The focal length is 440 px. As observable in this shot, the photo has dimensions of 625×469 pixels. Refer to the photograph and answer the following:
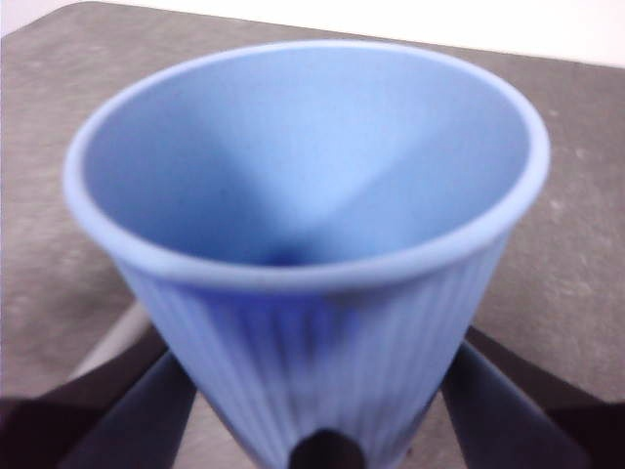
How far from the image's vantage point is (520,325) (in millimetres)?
324

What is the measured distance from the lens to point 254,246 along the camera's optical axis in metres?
0.133

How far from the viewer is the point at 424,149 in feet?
0.354

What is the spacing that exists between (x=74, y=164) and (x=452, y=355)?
7.7 centimetres

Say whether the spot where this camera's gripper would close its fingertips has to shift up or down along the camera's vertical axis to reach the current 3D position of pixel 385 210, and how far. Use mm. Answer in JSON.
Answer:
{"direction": "up", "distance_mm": 32}

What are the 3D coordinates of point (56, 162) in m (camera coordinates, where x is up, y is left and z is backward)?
(0.076, 0.285, -0.477)

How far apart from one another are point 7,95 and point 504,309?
65.0 cm

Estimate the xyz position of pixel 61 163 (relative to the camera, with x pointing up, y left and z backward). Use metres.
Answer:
(0.075, 0.278, -0.475)

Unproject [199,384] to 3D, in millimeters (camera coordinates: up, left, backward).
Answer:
(-30, 24, -89)

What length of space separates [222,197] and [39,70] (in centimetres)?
66.1

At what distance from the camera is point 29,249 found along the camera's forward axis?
1.307ft

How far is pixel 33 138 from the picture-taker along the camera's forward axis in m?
0.511

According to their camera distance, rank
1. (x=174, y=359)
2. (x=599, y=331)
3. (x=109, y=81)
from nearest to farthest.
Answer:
(x=174, y=359) < (x=599, y=331) < (x=109, y=81)

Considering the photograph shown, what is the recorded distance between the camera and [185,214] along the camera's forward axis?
110mm

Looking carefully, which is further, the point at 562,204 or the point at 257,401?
the point at 562,204

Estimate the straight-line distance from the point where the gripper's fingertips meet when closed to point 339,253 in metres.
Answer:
0.021

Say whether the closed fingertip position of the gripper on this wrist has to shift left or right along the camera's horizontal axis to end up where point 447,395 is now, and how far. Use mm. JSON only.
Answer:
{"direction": "right", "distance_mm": 33}

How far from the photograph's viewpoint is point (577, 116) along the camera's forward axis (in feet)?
1.598

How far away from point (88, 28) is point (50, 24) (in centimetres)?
8.3

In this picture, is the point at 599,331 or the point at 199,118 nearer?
the point at 199,118

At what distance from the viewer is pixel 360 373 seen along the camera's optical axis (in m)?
0.071

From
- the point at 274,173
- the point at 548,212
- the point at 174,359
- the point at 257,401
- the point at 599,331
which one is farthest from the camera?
the point at 548,212

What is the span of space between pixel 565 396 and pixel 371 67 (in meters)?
0.081

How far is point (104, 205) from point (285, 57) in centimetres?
5.7

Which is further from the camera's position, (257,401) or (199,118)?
(199,118)

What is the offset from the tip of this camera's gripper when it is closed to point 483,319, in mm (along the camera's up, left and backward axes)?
(-38, -122, -196)

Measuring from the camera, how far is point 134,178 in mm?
92
